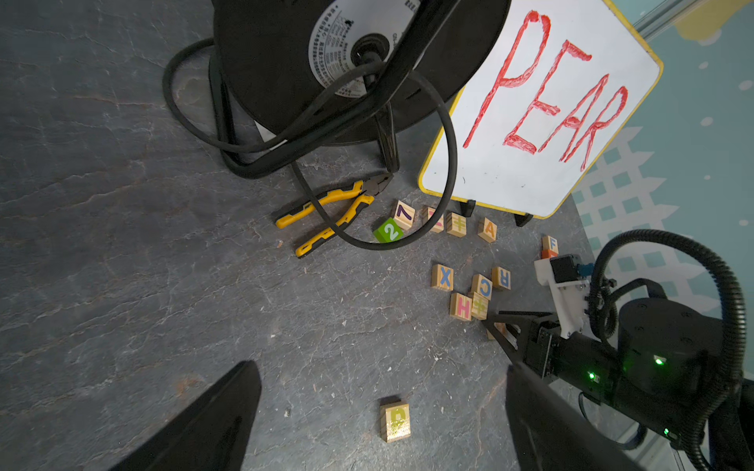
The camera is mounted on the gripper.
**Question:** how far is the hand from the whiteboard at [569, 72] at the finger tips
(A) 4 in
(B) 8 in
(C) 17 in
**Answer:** (C)

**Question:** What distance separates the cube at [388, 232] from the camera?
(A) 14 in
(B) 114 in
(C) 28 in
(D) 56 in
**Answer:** (A)

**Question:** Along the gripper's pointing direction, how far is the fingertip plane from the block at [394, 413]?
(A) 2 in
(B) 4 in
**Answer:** (B)

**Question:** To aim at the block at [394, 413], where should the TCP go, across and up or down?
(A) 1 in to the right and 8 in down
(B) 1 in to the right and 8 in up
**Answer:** (A)

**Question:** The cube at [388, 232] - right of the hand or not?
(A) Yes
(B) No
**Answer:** (A)

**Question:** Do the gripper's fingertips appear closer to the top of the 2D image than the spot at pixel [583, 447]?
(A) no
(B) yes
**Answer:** (B)

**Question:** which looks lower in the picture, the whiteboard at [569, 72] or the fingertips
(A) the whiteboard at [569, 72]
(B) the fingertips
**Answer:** (B)

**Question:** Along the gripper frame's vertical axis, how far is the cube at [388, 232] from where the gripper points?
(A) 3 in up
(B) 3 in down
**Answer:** (B)

